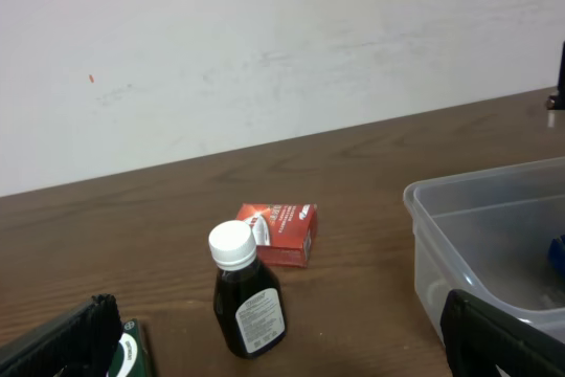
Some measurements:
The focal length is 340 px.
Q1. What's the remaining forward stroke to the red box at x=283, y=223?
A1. It's 22.8 cm.

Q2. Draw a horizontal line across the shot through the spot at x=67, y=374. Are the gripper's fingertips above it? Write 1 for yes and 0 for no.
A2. 1.

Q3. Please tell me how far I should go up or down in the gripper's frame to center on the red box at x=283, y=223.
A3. The TCP, moving up or down in gripper coordinates to center on the red box at x=283, y=223, needs to go 11.4 cm down.

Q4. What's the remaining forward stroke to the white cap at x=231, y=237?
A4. It's 11.4 cm.

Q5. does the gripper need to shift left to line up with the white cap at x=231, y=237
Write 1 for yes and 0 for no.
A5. 1

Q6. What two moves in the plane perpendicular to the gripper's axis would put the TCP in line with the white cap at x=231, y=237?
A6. It's 2.6 cm left and 5.3 cm down in the gripper's frame.

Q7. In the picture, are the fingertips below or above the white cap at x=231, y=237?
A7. The fingertips appear below the white cap at x=231, y=237 in the picture.

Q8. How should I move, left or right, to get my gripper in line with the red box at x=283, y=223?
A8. My answer: right.

